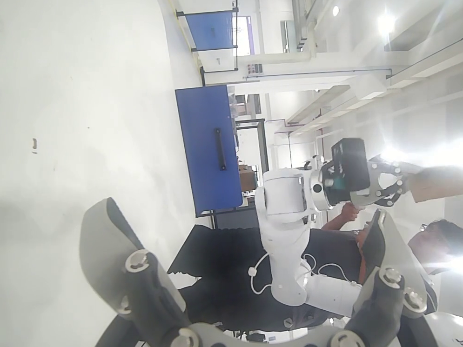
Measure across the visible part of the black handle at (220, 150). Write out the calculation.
Actual size ≈ 13.5 cm
Edge pixels: (217, 127), (223, 170)
Apparent size = √((223 − 217)² + (170 − 127)²) = 43 px
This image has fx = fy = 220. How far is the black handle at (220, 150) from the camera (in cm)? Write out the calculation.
Depth = focal length × actual size ÷ apparent size = 220 × 13.5 ÷ 43 = 69.1 cm
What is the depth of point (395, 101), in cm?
580.3
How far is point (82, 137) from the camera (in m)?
0.208
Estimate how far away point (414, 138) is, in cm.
550.9
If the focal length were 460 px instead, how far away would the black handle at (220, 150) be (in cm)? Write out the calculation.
Depth = focal length × actual size ÷ apparent size = 460 × 13.5 ÷ 43 = 144.4 cm
